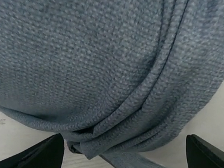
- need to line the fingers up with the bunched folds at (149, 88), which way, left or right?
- My answer: right.
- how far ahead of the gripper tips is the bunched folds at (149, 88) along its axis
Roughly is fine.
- The bunched folds at (149, 88): 2 cm.
